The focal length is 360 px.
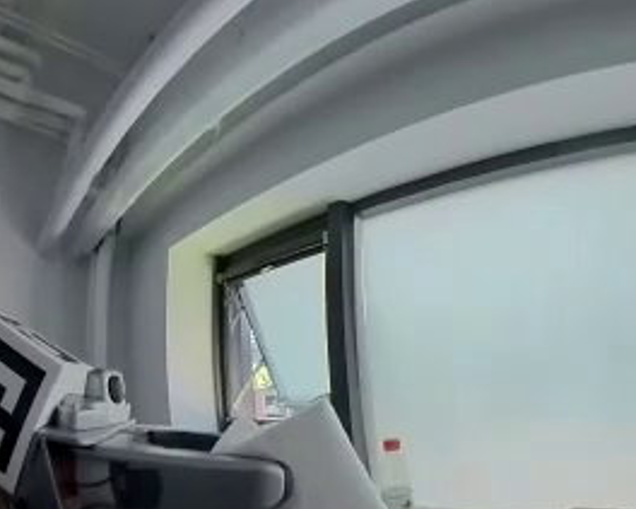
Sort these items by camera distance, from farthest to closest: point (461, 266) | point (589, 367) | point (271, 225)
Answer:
1. point (271, 225)
2. point (461, 266)
3. point (589, 367)

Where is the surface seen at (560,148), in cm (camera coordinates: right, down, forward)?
(67.4, -35.9, 93.8)

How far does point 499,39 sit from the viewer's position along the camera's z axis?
0.868 metres

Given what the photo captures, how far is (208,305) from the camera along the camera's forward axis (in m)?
1.999

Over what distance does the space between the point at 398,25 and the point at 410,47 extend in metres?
0.087

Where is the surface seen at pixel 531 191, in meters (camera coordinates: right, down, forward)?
(0.641, -0.231, 1.038)

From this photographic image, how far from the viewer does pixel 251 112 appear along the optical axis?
138.0 cm

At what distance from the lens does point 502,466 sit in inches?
35.08

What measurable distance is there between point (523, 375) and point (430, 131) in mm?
768

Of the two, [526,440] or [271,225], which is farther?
[271,225]

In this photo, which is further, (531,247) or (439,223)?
(439,223)

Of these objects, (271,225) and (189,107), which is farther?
(271,225)

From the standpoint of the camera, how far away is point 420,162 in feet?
3.866

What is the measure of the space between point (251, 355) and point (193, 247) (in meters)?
0.591

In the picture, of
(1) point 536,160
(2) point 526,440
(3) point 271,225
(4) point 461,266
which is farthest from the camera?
(3) point 271,225

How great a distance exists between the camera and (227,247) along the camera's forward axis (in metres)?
1.991

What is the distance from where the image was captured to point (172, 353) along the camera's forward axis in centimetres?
180.6

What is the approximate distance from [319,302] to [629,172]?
124.5 centimetres

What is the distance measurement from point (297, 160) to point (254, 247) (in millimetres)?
692

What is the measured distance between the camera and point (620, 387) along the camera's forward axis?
2.284 feet

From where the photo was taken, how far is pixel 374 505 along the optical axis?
175mm

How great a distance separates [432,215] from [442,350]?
19.09 inches

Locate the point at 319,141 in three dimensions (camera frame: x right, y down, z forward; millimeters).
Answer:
(-8, -363, 1261)
